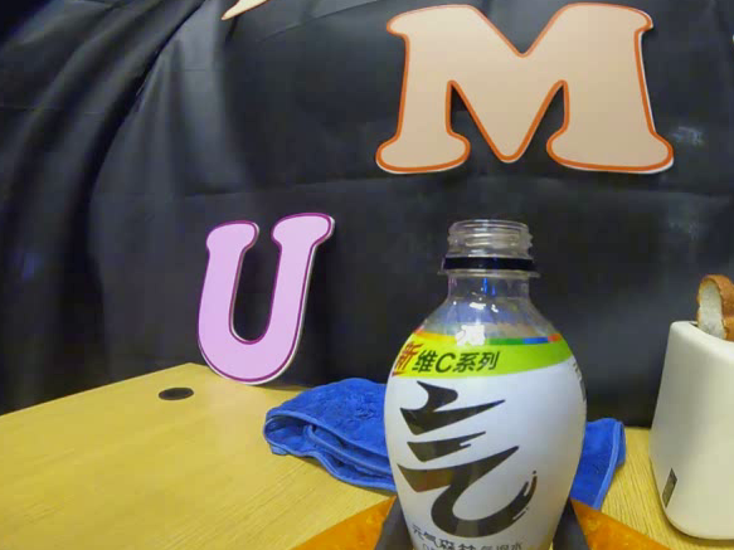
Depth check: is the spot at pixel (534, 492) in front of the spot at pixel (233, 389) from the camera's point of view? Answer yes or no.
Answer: Yes
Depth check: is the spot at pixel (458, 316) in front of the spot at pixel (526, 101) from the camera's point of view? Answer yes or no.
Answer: Yes
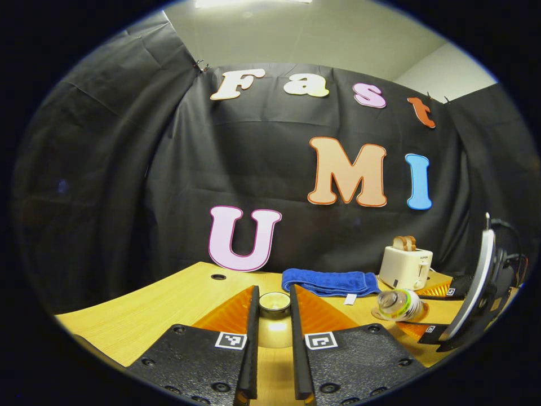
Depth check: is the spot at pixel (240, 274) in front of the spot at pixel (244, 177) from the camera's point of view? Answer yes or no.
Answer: Yes
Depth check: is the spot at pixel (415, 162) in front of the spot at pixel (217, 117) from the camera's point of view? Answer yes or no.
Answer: Yes
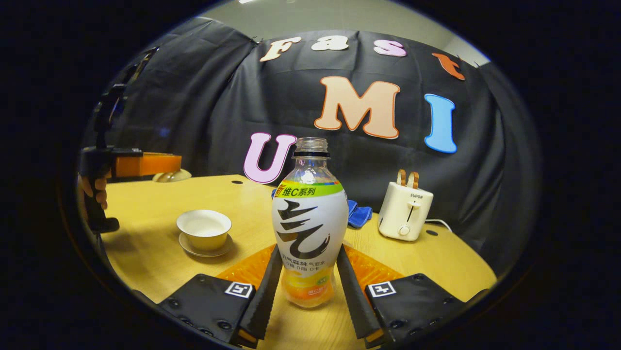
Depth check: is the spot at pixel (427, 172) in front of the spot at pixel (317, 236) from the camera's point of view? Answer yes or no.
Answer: No
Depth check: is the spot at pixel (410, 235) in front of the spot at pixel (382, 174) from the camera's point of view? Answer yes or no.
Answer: Yes
